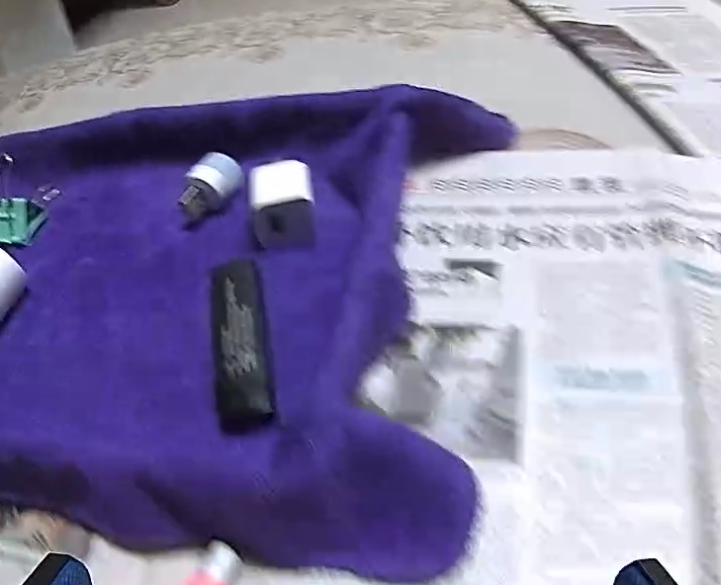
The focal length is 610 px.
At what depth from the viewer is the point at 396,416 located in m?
0.209

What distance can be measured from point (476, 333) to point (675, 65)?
0.273m

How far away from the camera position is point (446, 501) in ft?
0.565

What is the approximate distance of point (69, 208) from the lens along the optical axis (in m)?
0.325

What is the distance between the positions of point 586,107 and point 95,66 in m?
0.410

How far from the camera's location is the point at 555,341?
22.1 centimetres

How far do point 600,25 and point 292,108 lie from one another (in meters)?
0.257

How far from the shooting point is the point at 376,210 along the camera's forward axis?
0.232 metres

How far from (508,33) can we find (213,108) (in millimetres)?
225

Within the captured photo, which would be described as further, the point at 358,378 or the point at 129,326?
the point at 129,326

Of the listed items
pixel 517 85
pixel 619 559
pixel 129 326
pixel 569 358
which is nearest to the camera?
pixel 619 559

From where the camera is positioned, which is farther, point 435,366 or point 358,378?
point 435,366

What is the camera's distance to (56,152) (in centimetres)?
34.0

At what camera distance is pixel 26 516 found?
0.199 m

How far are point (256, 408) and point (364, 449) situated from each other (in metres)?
0.052

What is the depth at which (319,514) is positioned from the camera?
0.543 feet

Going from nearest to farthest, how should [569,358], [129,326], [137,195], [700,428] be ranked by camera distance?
[700,428], [569,358], [129,326], [137,195]

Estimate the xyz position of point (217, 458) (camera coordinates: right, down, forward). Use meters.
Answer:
(-0.042, 0.047, 0.169)

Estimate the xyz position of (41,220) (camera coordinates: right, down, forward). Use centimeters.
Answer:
(-18.3, -4.7, 31.8)

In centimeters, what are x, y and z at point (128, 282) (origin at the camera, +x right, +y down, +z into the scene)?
(-10.8, -0.7, 27.1)

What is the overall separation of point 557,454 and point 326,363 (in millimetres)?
82

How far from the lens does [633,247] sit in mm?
244

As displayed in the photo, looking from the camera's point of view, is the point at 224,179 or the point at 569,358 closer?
the point at 569,358
